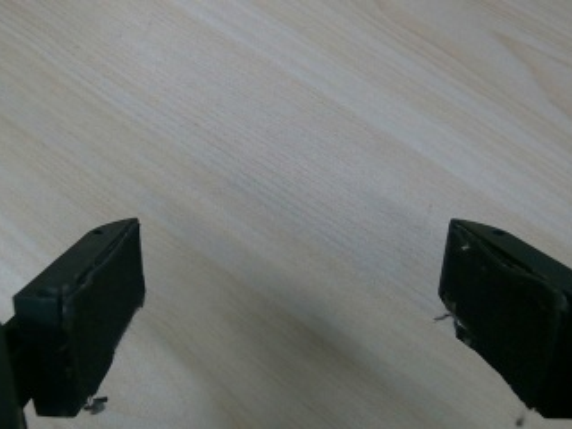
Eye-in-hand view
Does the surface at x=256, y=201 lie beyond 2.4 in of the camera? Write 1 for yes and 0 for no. 1
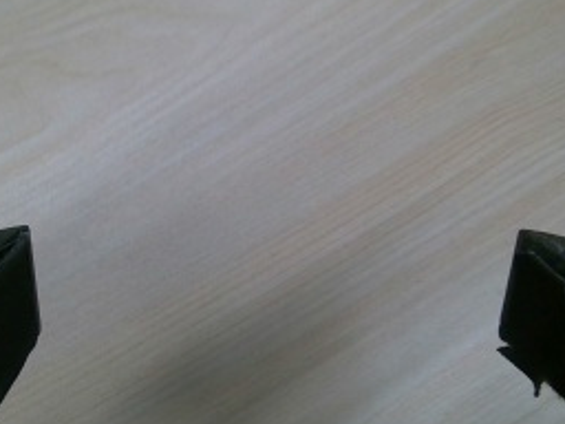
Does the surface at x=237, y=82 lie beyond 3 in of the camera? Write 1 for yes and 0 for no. 1
